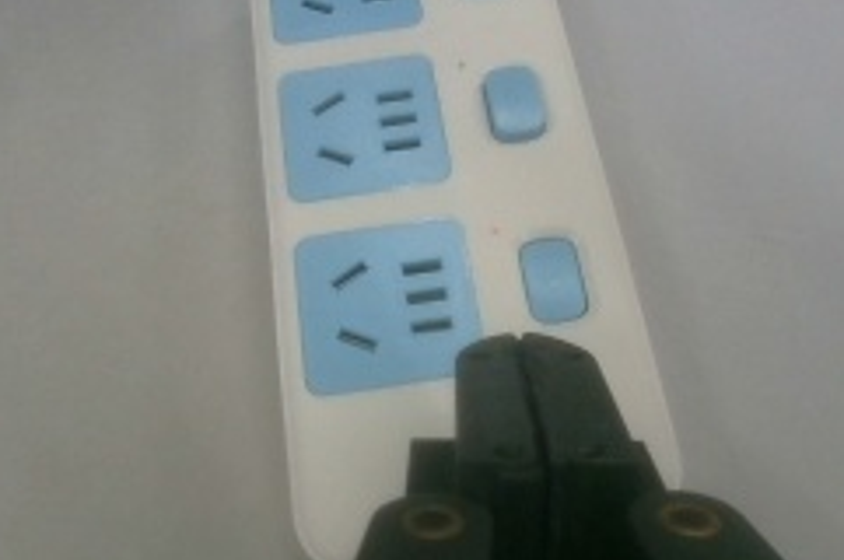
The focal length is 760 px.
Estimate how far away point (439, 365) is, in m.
0.14
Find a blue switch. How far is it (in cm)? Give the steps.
Pixel: (551, 278)
Endpoints: (527, 287), (582, 273)
Span in the image = √((582 - 527)² + (287 - 273)²) = 57 px
Physical span ≈ 1.1 cm
Depth = focal length · physical span / span in the image = 760 · 1.1 / 57 = 14.7 cm
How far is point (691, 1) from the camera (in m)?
0.21
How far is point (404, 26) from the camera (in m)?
0.17
